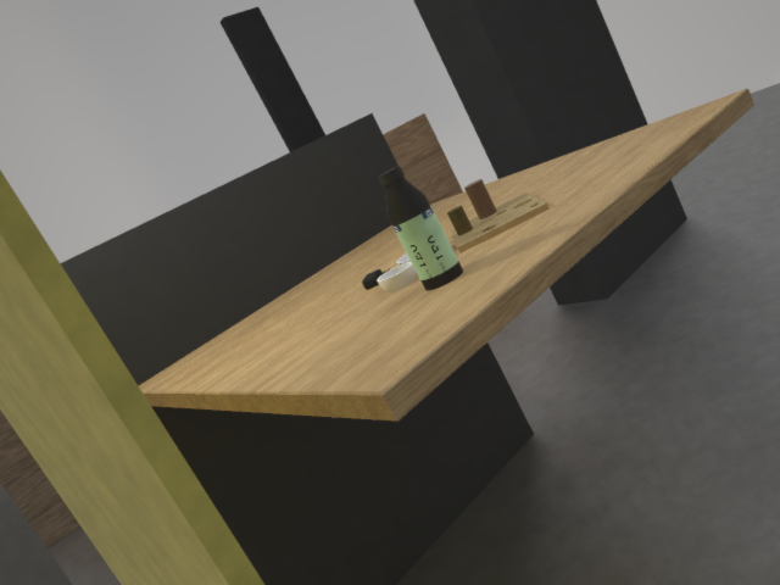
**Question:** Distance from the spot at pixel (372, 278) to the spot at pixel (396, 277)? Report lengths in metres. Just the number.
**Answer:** 0.112

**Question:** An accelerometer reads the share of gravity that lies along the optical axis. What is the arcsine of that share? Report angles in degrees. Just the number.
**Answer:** 11

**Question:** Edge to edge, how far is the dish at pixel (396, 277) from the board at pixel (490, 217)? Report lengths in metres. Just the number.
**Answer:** 0.066

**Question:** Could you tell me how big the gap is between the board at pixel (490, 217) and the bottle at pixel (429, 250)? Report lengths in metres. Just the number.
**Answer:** 0.086

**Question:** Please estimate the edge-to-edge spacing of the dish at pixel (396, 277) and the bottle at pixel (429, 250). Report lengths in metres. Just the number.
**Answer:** 0.057

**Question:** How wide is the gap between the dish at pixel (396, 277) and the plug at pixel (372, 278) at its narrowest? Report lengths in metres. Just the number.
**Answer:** 0.051

